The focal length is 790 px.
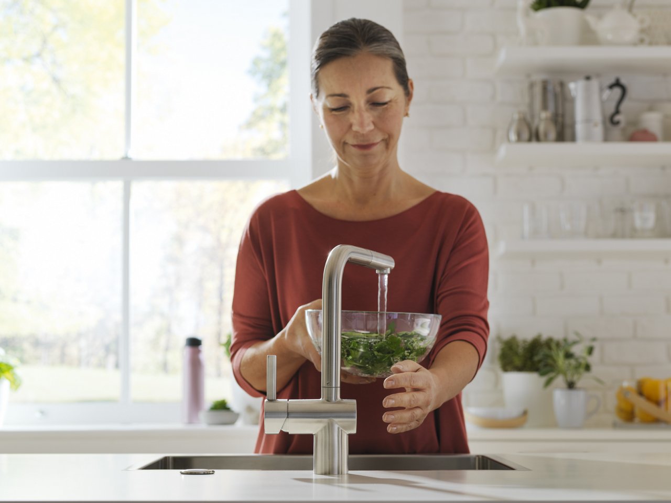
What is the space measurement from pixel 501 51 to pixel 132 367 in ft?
6.18

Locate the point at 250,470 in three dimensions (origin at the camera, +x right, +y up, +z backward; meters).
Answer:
(-0.13, -0.34, -1.22)

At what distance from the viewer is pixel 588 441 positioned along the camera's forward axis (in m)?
2.58

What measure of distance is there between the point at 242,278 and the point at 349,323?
1.85 ft

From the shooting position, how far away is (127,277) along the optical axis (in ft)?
10.4

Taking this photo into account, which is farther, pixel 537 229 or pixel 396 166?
pixel 537 229

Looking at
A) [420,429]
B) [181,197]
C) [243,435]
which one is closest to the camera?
[420,429]

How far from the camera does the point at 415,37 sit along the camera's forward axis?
3.12 m

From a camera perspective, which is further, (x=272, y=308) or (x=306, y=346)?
(x=272, y=308)

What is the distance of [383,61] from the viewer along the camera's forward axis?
1683mm

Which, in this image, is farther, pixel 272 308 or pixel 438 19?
pixel 438 19

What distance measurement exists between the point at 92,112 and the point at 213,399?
1.28 metres

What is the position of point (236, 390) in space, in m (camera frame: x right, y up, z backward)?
(-0.36, -0.51, -2.90)

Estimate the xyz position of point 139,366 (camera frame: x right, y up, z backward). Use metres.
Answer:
(-0.78, -0.46, -3.17)

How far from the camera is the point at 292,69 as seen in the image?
3250mm

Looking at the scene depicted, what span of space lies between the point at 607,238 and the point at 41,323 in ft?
7.39

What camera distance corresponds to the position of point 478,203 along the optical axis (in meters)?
3.08

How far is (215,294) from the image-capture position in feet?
10.6

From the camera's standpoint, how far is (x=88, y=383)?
3.17 meters

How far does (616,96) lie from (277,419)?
245cm

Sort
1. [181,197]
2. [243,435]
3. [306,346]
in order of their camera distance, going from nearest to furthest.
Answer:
[306,346] → [243,435] → [181,197]

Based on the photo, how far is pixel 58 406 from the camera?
3.13 metres

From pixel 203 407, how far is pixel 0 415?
0.73 meters
